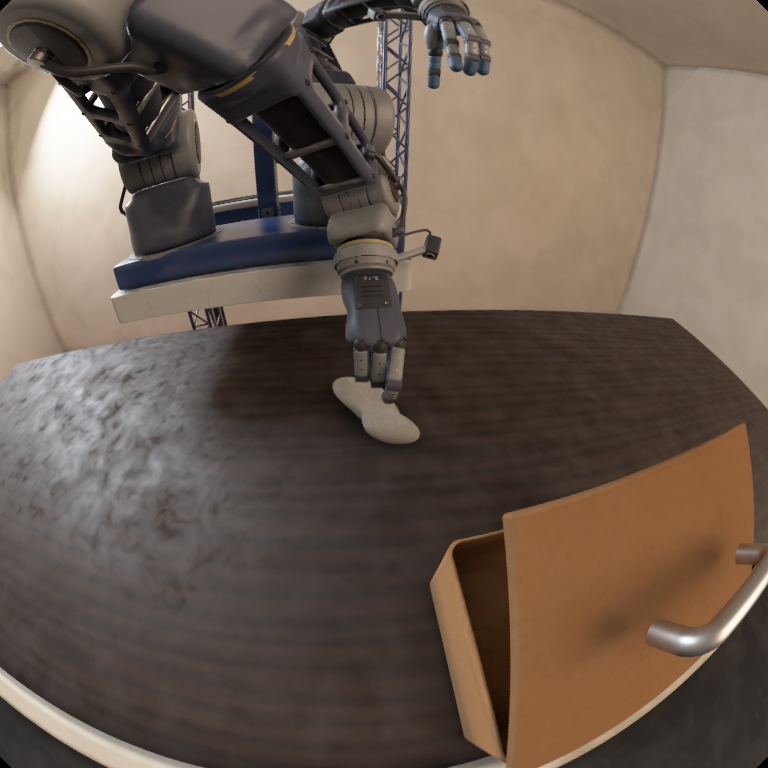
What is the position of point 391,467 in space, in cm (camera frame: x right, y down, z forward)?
(0.8, 9.2, 34.8)

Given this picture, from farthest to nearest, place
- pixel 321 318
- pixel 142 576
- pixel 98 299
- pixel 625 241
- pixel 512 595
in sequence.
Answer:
pixel 625 241
pixel 98 299
pixel 321 318
pixel 142 576
pixel 512 595

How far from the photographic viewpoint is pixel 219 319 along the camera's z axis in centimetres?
83.9

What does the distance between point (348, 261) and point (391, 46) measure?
1921mm

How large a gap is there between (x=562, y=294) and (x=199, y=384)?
2640 mm

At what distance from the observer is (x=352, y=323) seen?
28.7 cm

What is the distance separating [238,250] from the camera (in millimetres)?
365

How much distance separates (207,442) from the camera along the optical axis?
363 mm

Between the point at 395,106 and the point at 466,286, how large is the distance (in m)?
1.302

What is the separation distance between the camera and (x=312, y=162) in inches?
8.73

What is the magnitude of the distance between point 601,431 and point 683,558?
0.320 m

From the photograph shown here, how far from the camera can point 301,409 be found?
1.364 ft

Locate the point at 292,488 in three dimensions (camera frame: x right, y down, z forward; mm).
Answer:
(-97, 111, 322)

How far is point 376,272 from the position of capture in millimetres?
303

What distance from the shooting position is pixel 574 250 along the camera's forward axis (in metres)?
2.042

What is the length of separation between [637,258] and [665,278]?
1.207ft

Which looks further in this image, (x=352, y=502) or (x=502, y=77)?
(x=502, y=77)

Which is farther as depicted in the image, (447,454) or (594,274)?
(594,274)

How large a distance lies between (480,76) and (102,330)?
125.53 inches

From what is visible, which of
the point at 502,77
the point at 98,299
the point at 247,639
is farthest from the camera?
the point at 98,299

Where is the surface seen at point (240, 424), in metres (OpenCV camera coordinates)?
(-0.187, 0.053, 0.390)

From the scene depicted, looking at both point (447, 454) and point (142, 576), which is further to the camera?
point (447, 454)

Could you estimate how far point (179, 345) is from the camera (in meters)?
0.539
